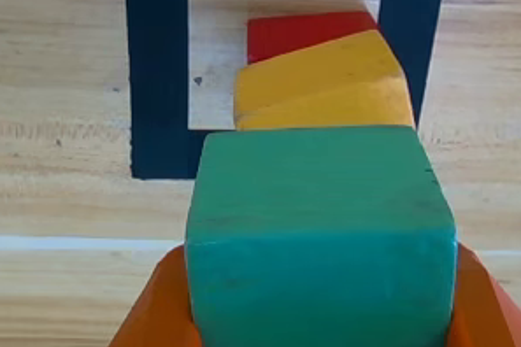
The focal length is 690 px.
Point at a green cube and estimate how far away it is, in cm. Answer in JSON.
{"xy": [325, 244], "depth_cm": 10.2}
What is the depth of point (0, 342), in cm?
29.1
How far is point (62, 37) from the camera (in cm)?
22.6
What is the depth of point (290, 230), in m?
0.102
